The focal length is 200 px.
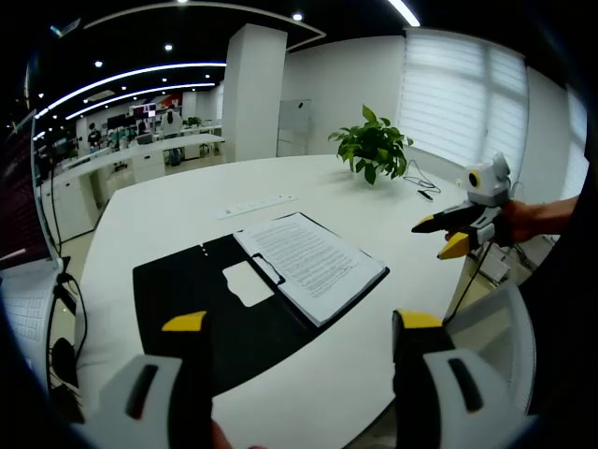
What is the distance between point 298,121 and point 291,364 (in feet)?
11.577

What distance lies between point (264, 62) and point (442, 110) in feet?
8.113

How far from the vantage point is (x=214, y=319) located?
0.268 metres

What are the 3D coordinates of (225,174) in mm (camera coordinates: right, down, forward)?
(-367, -243, 883)

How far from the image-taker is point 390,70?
1.831 m

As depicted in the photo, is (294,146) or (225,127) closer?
(225,127)

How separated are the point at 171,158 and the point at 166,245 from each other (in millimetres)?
4450

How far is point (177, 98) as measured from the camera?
5329mm

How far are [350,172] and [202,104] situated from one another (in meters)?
7.752

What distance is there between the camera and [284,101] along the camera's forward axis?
10.474 feet

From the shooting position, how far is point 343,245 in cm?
45.5

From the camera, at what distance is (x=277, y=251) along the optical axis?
0.421 m

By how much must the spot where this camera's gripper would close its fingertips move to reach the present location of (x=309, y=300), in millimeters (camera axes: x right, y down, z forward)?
(10, 69, 198)

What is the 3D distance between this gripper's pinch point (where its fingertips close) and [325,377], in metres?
0.177

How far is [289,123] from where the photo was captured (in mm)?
3304

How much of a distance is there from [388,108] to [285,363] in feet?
9.110

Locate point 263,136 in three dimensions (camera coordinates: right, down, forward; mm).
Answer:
(-603, -1385, 2829)

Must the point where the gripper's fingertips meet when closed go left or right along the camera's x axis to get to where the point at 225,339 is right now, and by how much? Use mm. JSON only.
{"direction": "left", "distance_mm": 116}

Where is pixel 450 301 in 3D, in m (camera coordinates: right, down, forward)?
(0.331, 0.171, 0.319)

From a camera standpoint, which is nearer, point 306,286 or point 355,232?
point 306,286

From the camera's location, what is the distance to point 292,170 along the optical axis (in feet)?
3.287

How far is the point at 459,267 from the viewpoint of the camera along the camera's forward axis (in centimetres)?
42.1

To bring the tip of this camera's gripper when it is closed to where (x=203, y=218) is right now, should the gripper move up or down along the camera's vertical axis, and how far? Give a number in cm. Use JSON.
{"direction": "up", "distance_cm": 7.7}

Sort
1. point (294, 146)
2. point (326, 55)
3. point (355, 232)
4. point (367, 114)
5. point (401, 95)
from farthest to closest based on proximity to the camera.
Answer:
point (294, 146), point (326, 55), point (401, 95), point (367, 114), point (355, 232)

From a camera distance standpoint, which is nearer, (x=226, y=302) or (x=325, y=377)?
(x=325, y=377)

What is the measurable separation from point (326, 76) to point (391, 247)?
322.8 centimetres

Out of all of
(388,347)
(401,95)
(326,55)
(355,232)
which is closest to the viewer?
(388,347)
